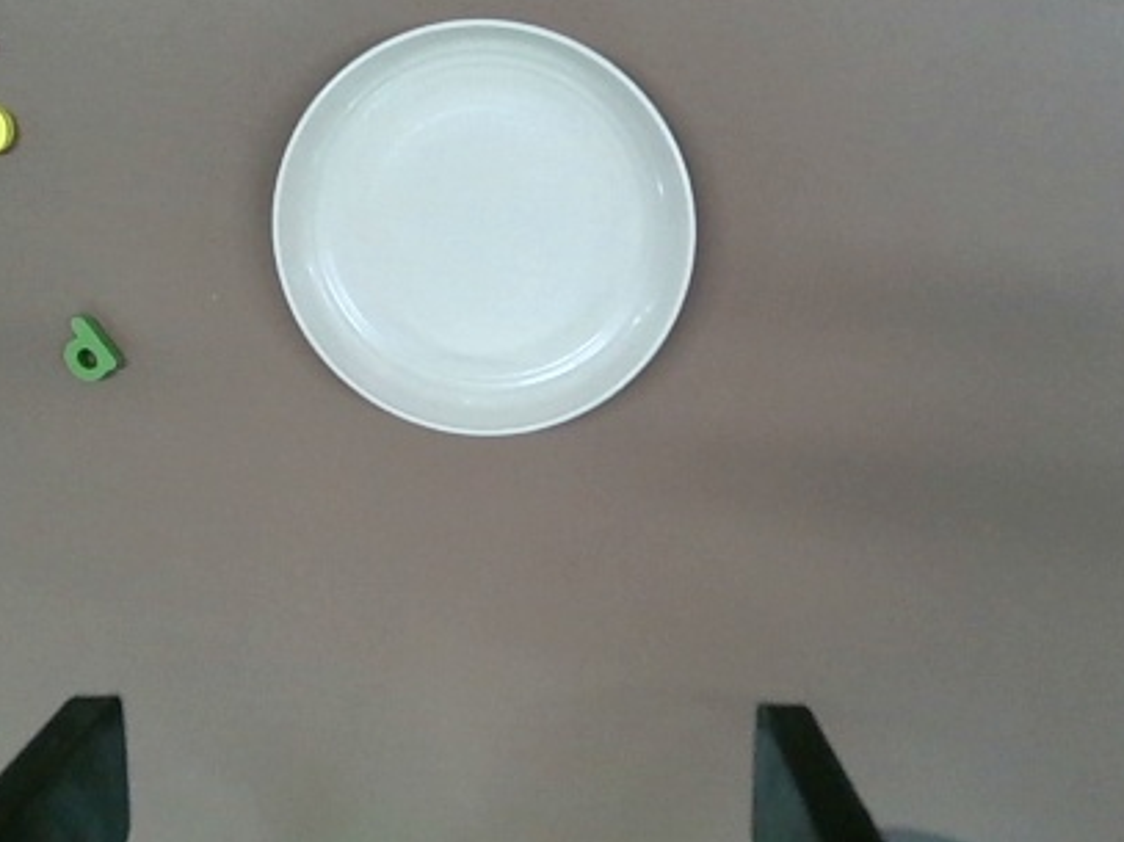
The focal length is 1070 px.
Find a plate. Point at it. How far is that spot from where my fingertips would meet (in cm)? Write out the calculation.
Where the fingertips would meet: at (450, 727), depth ~ 16.4 cm
Plate: at (487, 224), depth ~ 52.0 cm
Forward = object depth - fingertip depth = 52.0 - 16.4 = 35.6 cm
Right of the fingertips ~ -0.5 cm
Down from the fingertips ~ -11.5 cm
Straight-line distance = sqrt(forward**2 + right**2 + down**2) = sqrt(35.6**2 + (-0.5)**2 + (-11.5)**2) = 37.4 cm
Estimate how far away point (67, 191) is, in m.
0.533
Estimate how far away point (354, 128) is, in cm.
50.3
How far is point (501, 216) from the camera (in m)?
0.518
